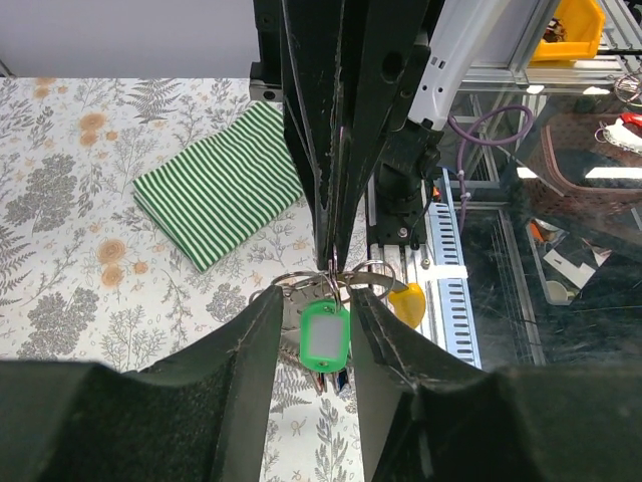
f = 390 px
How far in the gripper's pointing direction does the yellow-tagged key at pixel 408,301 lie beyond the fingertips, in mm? 22 millimeters
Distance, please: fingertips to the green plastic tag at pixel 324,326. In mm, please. 23 millimeters
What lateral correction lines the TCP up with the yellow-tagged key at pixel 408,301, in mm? 47 millimeters right
